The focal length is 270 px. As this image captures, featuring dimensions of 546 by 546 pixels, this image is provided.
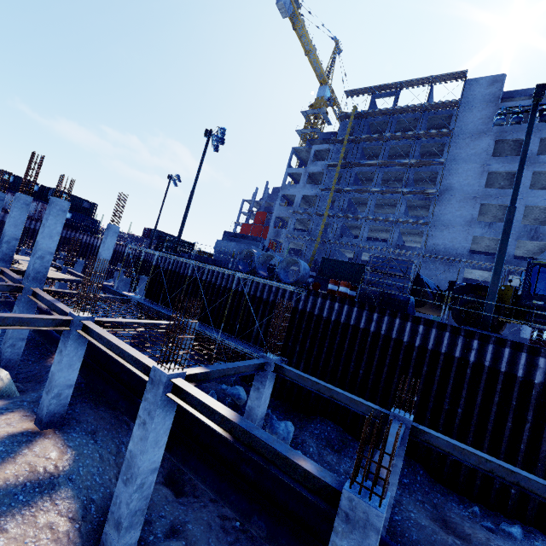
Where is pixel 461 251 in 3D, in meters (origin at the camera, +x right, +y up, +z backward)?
(22.27, 2.57, -32.31)

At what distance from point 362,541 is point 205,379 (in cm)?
537

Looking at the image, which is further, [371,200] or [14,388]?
[371,200]

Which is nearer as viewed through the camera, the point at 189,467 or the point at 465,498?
the point at 189,467

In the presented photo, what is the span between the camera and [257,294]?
17.1 meters

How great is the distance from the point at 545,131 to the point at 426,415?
123 feet

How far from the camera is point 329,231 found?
41375mm

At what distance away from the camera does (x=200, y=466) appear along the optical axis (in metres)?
8.04

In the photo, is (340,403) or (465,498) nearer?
(340,403)

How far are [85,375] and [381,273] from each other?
14.8 m

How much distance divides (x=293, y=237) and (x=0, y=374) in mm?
37285

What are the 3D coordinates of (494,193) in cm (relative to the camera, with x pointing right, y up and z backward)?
(2573, 927, -3173)

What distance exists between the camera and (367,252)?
37906 mm

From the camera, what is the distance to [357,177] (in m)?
43.1

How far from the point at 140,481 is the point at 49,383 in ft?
17.8

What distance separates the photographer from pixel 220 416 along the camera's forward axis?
5.88 meters

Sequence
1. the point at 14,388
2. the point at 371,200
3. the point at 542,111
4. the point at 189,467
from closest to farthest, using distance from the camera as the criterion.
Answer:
the point at 189,467 → the point at 14,388 → the point at 542,111 → the point at 371,200

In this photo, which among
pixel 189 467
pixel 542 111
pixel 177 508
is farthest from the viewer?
pixel 542 111

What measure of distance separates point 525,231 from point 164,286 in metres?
37.3

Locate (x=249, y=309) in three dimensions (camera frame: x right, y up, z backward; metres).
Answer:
(-1.48, -2.29, -17.23)

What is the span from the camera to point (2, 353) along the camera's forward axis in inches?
465

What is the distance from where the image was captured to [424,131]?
3541cm

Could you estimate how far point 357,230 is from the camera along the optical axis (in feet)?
146
